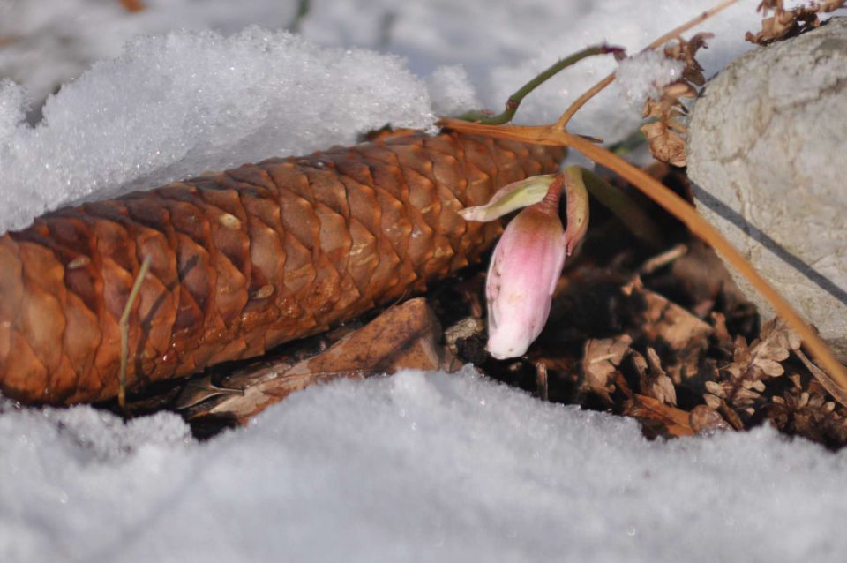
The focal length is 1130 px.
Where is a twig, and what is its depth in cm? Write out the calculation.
Position in the image: (535, 85)
Edges: (457, 118), (605, 44)
Apparent size = √((605 - 457)² + (118 - 44)²) = 165 px
Real size ≈ 3.0 cm
Depth = focal length × real size / apparent size = 1130 × 3.0 / 165 = 20.5 cm
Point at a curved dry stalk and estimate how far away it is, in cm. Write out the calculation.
Position in the image: (126, 328)
Edges: (121, 408), (147, 256)
Apparent size = √((147 - 121)² + (408 - 256)²) = 154 px
Real size ≈ 2.3 cm
Depth = focal length × real size / apparent size = 1130 × 2.3 / 154 = 16.9 cm
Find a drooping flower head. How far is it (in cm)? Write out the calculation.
Position in the image: (529, 255)
Edges: (501, 357), (550, 176)
Apparent size = √((550 - 501)² + (357 - 176)²) = 188 px
Real size ≈ 3.0 cm
Depth = focal length × real size / apparent size = 1130 × 3.0 / 188 = 18.0 cm
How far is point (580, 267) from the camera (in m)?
0.215
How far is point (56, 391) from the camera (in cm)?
17.1
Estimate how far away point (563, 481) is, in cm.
16.9
